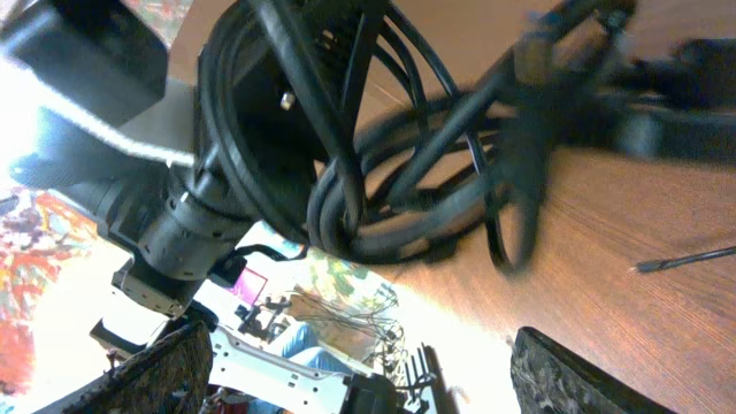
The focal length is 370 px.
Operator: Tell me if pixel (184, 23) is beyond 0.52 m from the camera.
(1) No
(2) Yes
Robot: 2
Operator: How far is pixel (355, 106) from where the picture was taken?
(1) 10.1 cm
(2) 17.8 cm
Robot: 2
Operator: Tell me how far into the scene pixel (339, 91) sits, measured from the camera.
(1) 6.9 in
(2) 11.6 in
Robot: 1
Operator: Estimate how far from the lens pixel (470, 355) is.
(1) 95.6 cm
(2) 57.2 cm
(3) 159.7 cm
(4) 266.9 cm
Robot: 2
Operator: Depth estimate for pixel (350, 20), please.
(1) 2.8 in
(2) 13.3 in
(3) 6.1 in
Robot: 3
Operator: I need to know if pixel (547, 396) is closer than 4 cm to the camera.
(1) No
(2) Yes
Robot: 1
